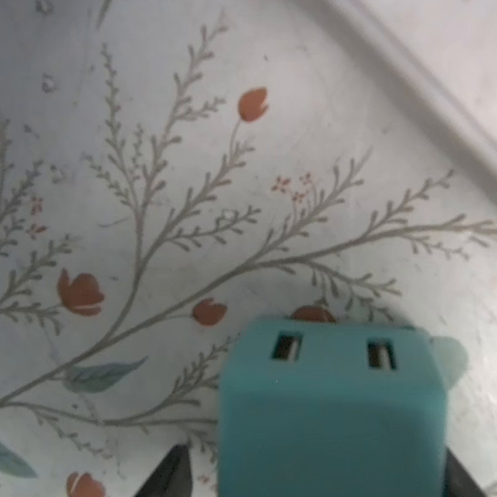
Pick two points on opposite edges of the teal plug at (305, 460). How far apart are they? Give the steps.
True size ≈ 3.9 cm
Edges: (219, 459), (444, 462)
Apparent size = √((444 - 219)² + (462 - 459)²) = 225 px
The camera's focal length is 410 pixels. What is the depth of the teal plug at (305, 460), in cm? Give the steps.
Depth = focal length · true size / apparent size = 410 · 3.9 / 225 = 7.1 cm
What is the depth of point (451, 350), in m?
0.09
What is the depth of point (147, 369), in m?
0.10
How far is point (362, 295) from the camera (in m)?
0.09
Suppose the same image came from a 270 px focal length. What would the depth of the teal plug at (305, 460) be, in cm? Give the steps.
Depth = focal length · true size / apparent size = 270 · 3.9 / 225 = 4.7 cm
